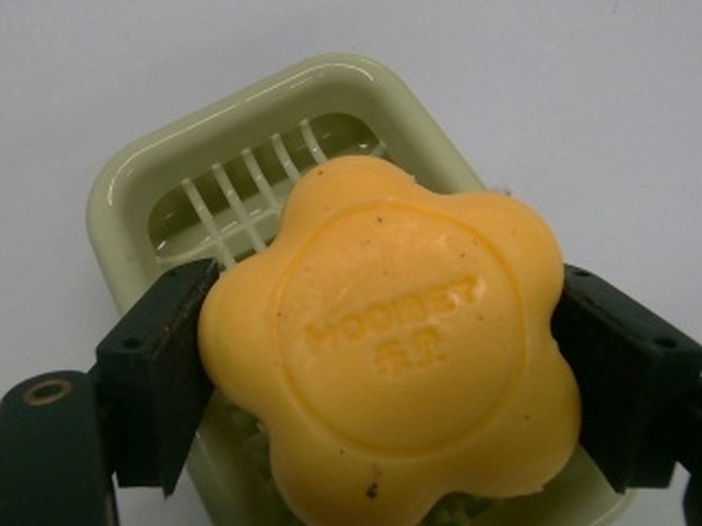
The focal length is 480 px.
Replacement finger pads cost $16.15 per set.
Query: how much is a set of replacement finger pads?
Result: A set costs $16.15.
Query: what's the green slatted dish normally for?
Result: holding soap and letting it drain
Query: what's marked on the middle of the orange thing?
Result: stamped lettering inside a circle
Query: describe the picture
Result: A dark two-jaw gripper is holding a yellow-orange flower-shaped soap over a pale green slatted dish on a light surface.
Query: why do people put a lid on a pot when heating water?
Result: It traps heat so the water boils faster.
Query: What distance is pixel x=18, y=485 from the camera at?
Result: ~4.8 cm.
